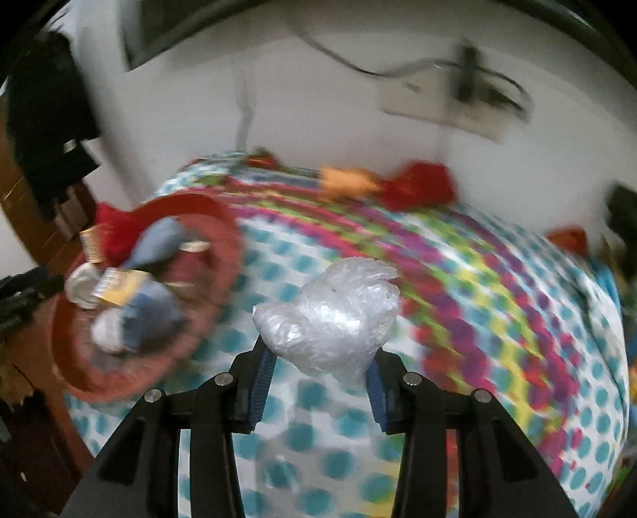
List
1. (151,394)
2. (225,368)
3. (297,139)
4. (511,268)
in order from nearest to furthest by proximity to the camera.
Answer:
(151,394)
(225,368)
(511,268)
(297,139)

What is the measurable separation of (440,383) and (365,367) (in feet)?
0.393

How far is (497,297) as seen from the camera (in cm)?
21.1

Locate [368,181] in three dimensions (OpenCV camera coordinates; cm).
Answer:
(6.9, -12.0, 30.9)

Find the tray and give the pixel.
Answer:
(226, 222)

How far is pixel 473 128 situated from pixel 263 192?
329 mm

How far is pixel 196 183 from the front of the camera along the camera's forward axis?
0.390 m

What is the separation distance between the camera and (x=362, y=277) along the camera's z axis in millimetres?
109

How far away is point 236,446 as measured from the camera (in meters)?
0.146

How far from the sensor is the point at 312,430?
15.4 cm

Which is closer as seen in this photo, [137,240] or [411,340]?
[411,340]

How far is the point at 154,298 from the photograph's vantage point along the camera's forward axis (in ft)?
0.637

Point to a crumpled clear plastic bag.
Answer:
(334, 314)

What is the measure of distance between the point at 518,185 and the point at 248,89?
1.555 ft

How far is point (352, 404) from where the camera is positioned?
16.6cm

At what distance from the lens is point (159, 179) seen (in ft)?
2.322

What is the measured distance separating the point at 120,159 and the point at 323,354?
49.80 inches

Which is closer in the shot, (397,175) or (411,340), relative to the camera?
(411,340)

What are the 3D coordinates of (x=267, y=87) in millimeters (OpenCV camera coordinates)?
(-86, -315, 330)
